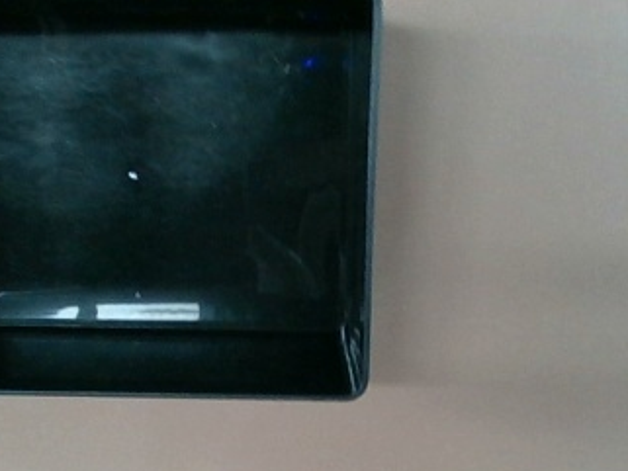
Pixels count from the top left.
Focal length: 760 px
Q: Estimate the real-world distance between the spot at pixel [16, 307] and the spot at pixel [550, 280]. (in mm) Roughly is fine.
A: Looks like 389mm.
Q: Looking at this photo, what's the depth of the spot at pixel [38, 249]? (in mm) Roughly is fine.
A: Close to 543mm.
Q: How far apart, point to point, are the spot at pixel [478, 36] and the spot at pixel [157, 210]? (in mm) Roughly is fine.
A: About 244mm apart.
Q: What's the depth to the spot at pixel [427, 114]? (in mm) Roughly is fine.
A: Somewhere near 518mm.
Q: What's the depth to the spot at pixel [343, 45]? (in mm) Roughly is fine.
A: Looks like 507mm.
